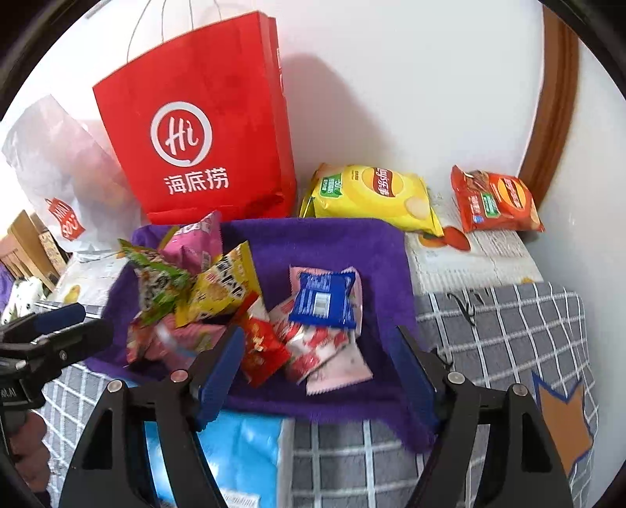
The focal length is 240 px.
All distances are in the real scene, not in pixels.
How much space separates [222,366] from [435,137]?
416 millimetres

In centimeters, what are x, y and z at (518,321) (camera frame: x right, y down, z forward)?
(23.7, 6.5, 20.5)

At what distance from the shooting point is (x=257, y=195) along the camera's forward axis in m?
0.272

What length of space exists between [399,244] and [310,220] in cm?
10.5

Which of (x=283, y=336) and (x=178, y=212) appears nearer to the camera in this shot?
(x=283, y=336)

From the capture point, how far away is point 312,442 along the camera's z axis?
0.515 ft

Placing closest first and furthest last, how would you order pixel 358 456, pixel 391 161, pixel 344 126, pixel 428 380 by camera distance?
pixel 428 380 < pixel 358 456 < pixel 344 126 < pixel 391 161

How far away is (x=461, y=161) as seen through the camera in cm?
34.6

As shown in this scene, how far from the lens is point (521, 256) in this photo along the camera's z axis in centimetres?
27.9

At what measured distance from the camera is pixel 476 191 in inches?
12.06

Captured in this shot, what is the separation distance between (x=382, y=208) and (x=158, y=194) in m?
0.304

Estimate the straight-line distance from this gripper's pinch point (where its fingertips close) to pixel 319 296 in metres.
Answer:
0.071

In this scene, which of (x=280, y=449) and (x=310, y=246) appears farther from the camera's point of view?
(x=310, y=246)

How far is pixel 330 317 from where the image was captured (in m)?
0.188

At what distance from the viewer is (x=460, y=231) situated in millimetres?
314

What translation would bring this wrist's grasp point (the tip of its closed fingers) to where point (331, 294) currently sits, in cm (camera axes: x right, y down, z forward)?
(1.0, -1.3, 7.1)

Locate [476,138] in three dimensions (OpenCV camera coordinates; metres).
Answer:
(0.277, -0.224, 0.310)

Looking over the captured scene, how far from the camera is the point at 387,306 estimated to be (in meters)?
0.211

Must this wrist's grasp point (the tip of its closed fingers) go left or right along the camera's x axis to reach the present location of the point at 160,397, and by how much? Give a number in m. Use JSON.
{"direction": "left", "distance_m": 0.053}

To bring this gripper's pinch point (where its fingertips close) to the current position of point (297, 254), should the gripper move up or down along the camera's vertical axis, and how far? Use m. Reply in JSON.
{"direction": "up", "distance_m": 0.050}

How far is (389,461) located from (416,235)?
270mm

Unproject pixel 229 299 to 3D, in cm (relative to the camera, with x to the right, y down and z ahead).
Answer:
(-7.7, 2.9, 19.8)

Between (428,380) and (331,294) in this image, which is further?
(331,294)

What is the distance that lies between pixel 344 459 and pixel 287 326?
12.4 cm

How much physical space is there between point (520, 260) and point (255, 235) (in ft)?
1.271

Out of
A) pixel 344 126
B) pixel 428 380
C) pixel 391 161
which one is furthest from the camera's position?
pixel 391 161

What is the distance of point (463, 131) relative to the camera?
30.5 centimetres
